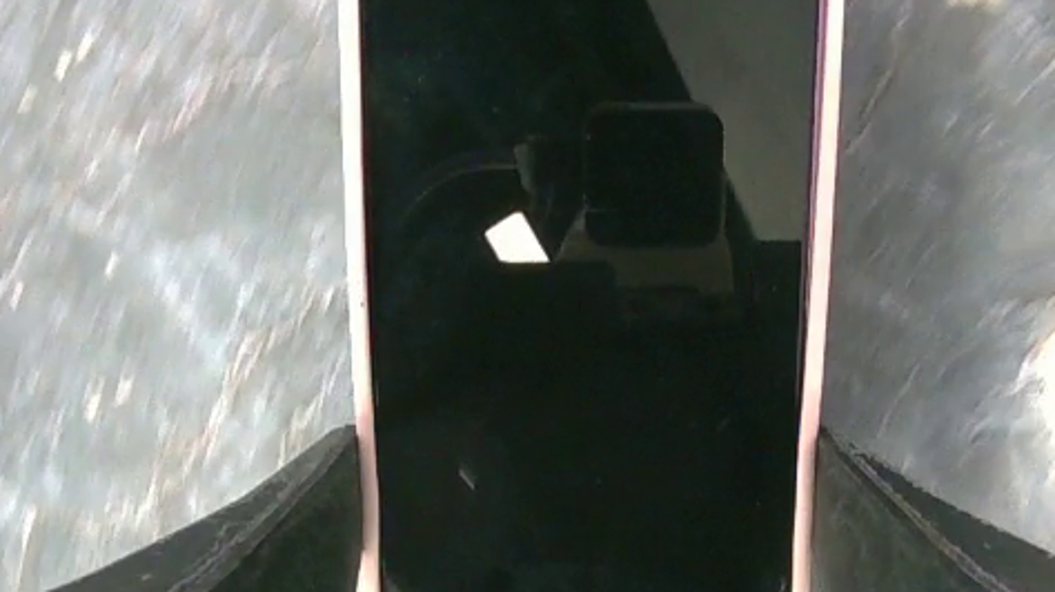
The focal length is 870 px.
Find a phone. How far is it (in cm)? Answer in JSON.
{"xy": [593, 21], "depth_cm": 12.7}
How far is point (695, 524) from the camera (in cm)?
13.8
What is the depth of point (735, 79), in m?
0.127
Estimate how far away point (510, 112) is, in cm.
13.0
